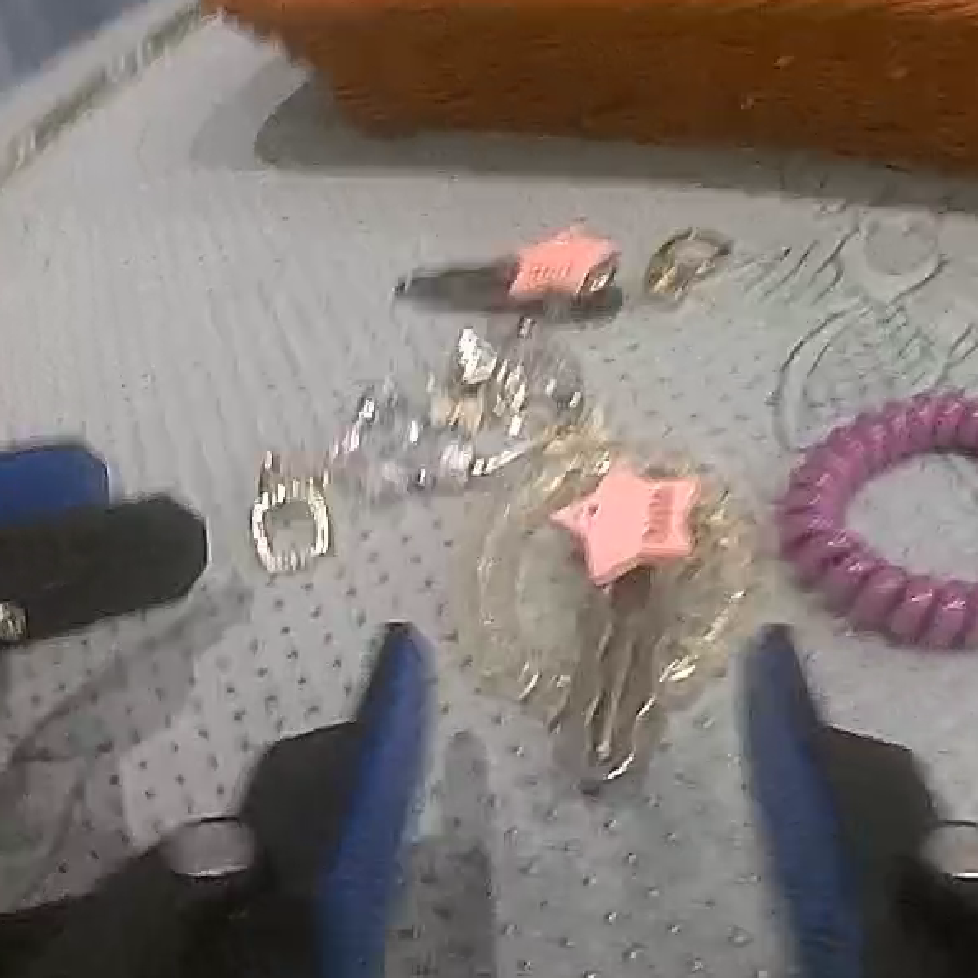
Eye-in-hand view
which direction in depth does the pink star hair clip travel to get to the wicker basket at pixel (763, 71): farther from the camera or closer to it?
Farther.
To place the wicker basket at pixel (763, 71) at the horizontal centre of the image, should we move it left or right?
Left.
Is the pink star hair clip narrow enough for the robot's fingers, which open to 0.4 inches?
No.
The wicker basket at pixel (763, 71) remains still. In the picture, must the pink star hair clip travel down or up to get to it?
Up.
